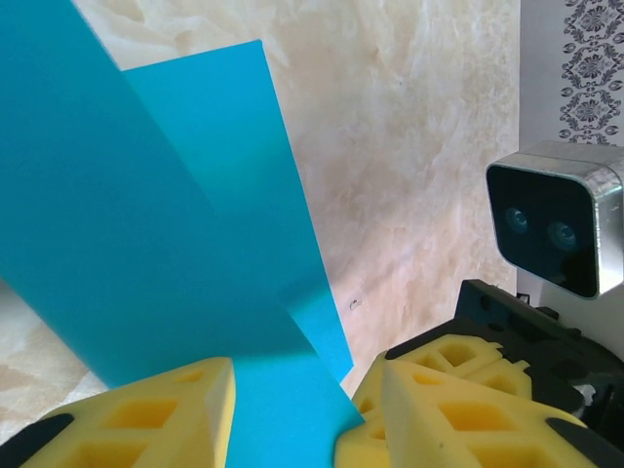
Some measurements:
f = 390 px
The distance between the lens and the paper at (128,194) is 3.1 inches.
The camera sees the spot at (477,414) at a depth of 2.8 inches.
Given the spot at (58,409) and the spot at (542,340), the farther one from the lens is the spot at (542,340).
